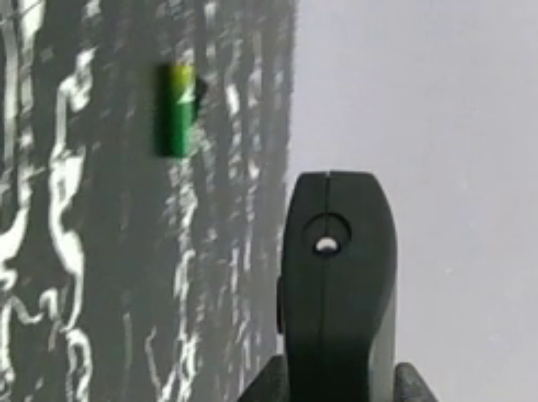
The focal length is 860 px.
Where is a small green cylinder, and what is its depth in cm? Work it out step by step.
Pixel: (176, 106)
Opposite edges: (177, 154), (182, 64)
Size in pixels = sqrt((182 - 177)**2 + (154 - 64)**2) = 90 px
Actual size ~ 4.1 cm
Depth = focal length * actual size / size in pixels = 860 * 4.1 / 90 = 39.2 cm
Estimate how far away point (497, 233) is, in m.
0.747
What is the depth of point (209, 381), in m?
0.506
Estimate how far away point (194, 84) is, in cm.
41.6
